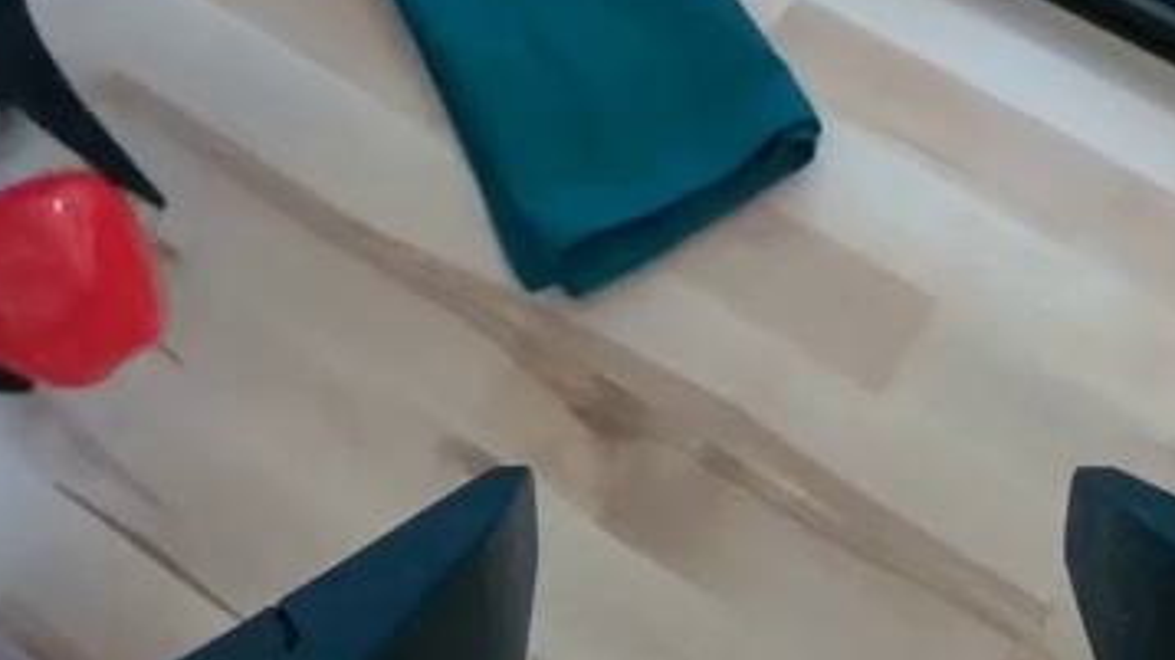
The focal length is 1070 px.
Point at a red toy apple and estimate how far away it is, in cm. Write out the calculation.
Pixel: (31, 264)
Endpoints: (3, 192), (76, 386)
Size in pixels = √((76 - 3)² + (386 - 192)²) = 207 px
Real size ≈ 5.3 cm
Distance from the camera = focal length · real size / size in pixels = 1070 · 5.3 / 207 = 27.4 cm
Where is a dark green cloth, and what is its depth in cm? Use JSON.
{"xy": [628, 106], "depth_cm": 39.8}
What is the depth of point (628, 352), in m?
0.374
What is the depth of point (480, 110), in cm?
39.4
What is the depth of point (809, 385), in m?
0.371
